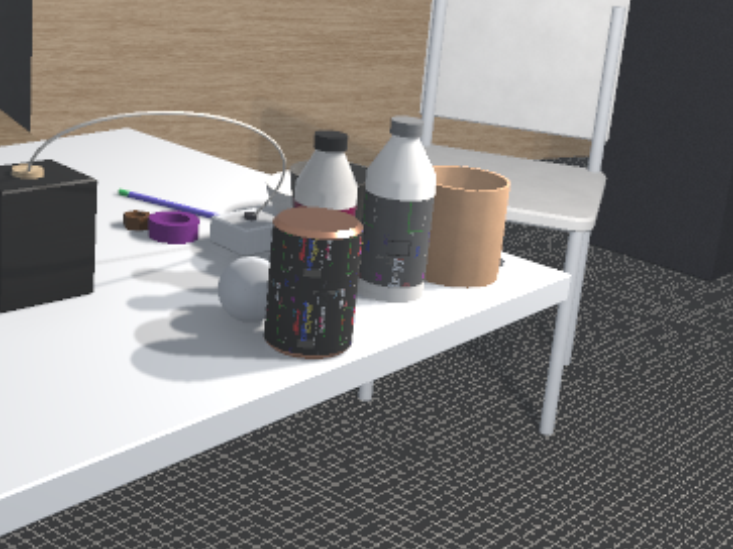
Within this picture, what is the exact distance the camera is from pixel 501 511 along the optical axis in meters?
2.339

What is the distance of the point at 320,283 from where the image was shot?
41.38 inches

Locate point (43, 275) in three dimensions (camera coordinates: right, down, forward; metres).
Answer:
(-0.273, 0.001, 1.122)

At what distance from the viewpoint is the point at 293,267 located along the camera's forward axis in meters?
1.050

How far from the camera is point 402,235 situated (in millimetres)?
1197

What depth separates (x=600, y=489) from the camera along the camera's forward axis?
2452 mm

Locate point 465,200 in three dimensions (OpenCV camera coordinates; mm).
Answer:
(94, -70, 1245)

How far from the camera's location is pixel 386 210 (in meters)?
1.191

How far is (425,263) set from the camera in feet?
4.026

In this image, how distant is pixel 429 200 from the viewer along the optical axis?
1.200 meters
